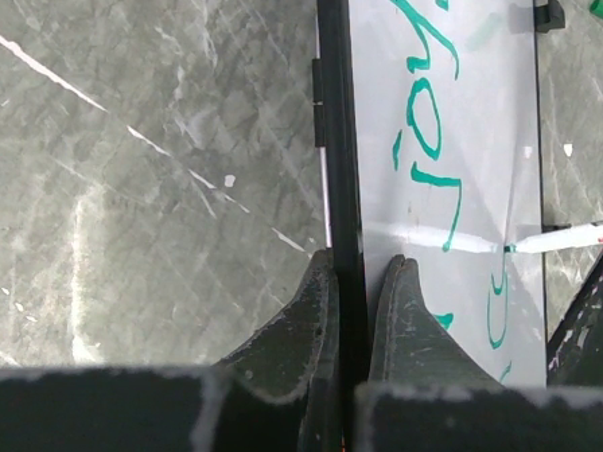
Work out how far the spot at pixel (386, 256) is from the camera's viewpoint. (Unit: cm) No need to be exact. Approx. 13 cm.
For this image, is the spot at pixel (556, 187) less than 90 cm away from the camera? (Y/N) Y.
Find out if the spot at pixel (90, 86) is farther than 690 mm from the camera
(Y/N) N.
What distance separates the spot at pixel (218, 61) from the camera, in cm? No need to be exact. Approx. 34 cm.
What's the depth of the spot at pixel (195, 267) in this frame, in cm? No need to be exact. Approx. 35 cm.
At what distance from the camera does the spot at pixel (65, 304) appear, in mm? Approx. 335 mm.
